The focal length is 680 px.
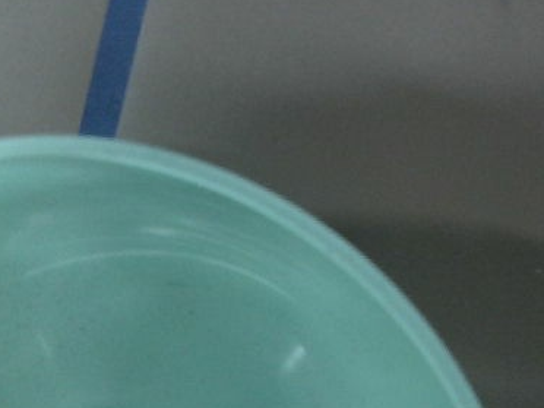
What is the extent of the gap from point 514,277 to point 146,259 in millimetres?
89

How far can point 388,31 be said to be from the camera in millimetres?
165

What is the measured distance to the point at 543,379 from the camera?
0.526 ft

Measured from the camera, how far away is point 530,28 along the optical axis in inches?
6.24

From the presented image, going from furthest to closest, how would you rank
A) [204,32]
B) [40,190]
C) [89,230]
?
[204,32], [89,230], [40,190]

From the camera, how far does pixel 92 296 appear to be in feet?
0.54

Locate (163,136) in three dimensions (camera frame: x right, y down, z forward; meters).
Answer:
(-0.027, -0.017, 0.177)

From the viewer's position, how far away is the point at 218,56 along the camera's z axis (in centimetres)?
17.3

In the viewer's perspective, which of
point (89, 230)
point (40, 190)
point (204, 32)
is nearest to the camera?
point (40, 190)

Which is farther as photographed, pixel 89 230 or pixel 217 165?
pixel 217 165

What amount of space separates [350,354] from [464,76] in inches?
2.85

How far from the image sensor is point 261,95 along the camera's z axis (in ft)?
0.56

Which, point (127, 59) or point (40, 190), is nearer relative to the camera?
point (40, 190)

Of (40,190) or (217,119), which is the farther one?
(217,119)

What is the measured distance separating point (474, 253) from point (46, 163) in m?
0.10

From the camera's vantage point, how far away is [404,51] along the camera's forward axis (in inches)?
6.47

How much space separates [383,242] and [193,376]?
58 mm

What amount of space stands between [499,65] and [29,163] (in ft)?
0.35

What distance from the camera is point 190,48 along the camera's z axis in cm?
17.5

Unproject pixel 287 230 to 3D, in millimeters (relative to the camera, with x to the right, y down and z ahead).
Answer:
(4, 6, 161)

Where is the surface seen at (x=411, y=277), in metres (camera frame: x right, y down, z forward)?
(0.035, 0.018, 0.166)

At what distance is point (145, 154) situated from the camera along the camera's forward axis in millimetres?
179
